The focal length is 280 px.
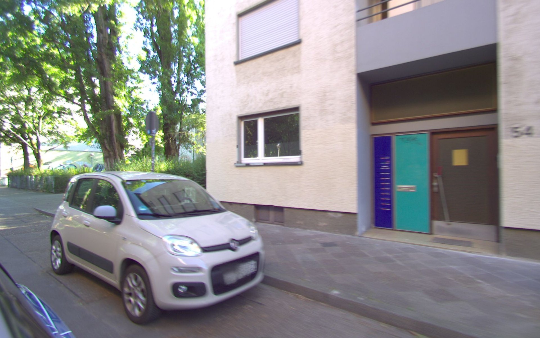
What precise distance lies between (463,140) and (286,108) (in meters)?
3.67

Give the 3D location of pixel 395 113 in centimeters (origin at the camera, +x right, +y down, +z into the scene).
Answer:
(276, -111, 596)

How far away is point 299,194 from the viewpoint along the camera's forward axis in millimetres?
6491

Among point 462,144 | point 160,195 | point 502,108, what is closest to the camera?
point 160,195

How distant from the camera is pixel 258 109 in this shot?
7.21 m

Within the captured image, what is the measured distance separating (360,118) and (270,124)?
5.04 meters

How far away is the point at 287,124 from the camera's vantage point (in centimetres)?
1136

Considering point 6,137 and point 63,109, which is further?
point 63,109

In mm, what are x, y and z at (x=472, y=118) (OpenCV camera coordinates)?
(3816, -890, 5170)

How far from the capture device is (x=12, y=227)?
777 cm

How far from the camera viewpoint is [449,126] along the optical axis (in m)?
5.49

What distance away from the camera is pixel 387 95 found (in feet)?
20.1

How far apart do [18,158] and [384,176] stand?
38.4 metres

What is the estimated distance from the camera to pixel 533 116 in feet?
13.3

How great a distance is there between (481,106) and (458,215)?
201 centimetres

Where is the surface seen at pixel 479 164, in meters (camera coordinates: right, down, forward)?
(3.98, -0.06, 5.22)

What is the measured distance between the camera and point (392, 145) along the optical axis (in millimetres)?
6070

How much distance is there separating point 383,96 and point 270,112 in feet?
8.70

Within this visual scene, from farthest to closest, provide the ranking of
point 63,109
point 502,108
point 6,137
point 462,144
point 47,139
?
point 47,139 → point 63,109 → point 6,137 → point 462,144 → point 502,108

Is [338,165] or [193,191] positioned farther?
[338,165]

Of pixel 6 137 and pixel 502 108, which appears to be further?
pixel 6 137

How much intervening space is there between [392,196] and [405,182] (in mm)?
389

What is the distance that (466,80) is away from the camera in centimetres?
525
